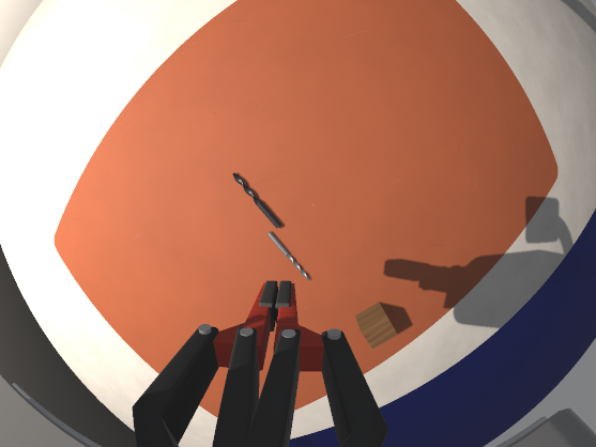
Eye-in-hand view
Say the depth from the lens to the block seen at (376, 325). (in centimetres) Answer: 20.6 cm
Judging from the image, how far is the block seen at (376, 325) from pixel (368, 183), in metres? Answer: 0.132 m
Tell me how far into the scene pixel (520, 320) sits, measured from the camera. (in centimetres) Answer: 124.3 cm
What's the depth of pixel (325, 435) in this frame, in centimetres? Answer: 146.3 cm
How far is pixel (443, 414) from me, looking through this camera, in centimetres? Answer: 143.7 cm
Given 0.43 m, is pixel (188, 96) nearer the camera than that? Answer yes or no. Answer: Yes
